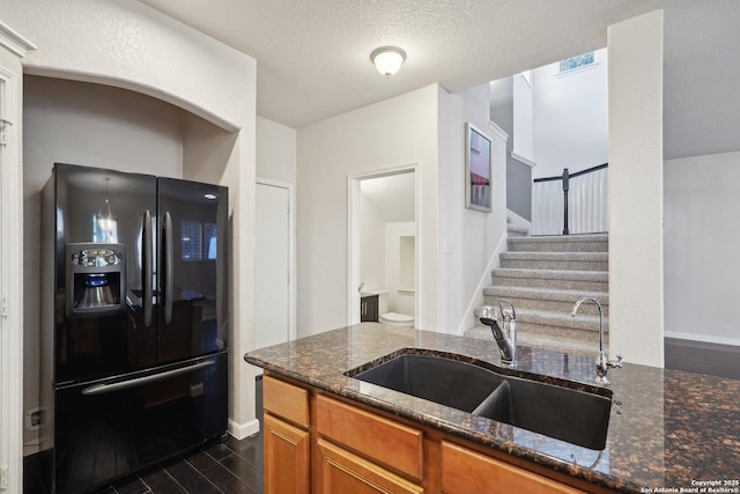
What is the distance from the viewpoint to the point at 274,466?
144 centimetres

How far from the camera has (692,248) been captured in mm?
5117

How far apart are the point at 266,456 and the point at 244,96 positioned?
93.8 inches

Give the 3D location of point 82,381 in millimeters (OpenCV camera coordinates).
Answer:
(-1506, 703, 1851)

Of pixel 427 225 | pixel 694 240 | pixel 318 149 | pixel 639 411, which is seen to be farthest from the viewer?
pixel 694 240

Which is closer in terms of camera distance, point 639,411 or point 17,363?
point 639,411

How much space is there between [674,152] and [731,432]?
5693 millimetres

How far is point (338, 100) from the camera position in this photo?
11.3ft

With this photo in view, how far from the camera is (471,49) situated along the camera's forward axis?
2.58 metres

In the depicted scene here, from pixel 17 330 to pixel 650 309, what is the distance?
335 cm

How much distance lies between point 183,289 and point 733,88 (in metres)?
4.90

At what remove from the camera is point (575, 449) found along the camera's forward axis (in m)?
0.82

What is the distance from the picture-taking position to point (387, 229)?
226 inches

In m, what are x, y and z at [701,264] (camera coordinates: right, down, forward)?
(4.73, 0.25, 5.04)

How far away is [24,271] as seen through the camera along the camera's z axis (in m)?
2.22

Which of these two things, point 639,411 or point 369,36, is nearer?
point 639,411

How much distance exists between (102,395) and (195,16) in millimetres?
2290

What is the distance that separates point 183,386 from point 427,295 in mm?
1956

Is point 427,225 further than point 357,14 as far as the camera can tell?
Yes

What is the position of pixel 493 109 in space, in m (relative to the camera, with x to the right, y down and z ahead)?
(1.96, -2.18, 5.61)

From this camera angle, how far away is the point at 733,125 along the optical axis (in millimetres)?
4031

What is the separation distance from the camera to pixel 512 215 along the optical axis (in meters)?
5.64

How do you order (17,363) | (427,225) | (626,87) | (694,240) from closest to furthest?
1. (17,363)
2. (626,87)
3. (427,225)
4. (694,240)
